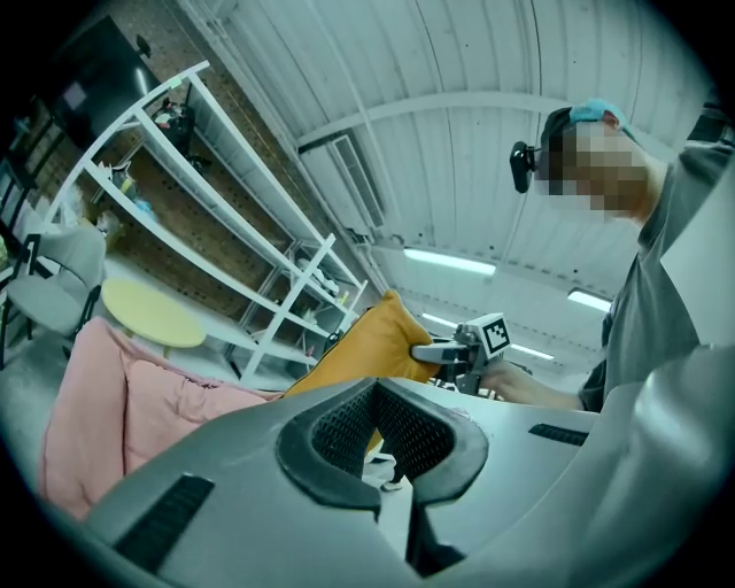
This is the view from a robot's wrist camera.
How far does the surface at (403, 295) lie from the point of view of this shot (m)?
4.69
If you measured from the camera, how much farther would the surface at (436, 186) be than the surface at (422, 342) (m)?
1.40
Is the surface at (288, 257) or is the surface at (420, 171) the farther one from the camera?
surface at (288, 257)
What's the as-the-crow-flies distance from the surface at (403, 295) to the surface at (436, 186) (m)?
3.26
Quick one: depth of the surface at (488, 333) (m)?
0.28
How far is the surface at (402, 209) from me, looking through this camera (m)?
2.24
